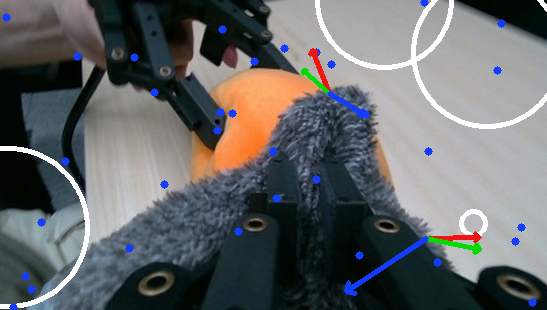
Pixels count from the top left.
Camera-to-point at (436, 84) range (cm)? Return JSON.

{"value_cm": 35.1}

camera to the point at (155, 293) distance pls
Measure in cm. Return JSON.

{"value_cm": 5.3}

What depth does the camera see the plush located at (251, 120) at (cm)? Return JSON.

{"value_cm": 12.4}

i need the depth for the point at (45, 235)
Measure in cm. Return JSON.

{"value_cm": 30.8}

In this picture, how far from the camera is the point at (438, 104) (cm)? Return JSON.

{"value_cm": 32.7}

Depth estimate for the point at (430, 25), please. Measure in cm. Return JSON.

{"value_cm": 46.1}

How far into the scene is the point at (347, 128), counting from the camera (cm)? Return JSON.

{"value_cm": 9.8}

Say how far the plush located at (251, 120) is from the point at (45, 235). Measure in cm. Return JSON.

{"value_cm": 31.1}

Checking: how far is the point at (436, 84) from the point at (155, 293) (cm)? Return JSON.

{"value_cm": 38.3}

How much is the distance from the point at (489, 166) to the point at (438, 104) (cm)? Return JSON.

{"value_cm": 9.2}

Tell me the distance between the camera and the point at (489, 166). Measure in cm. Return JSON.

{"value_cm": 26.5}

